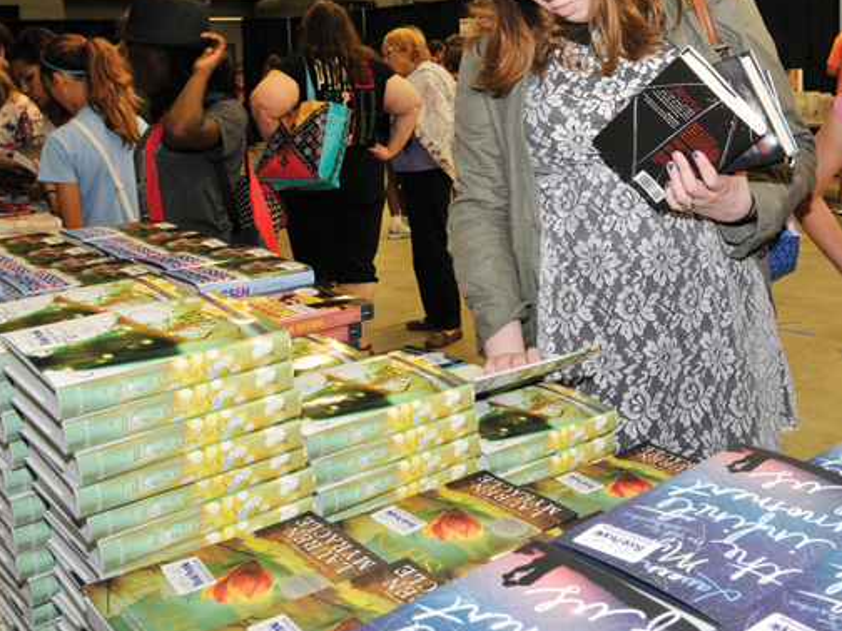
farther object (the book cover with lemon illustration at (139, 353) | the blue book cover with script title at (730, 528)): the book cover with lemon illustration
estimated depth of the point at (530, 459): 112 centimetres
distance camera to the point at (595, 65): 141 centimetres
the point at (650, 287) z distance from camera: 144 centimetres
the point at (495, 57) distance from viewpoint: 144 centimetres
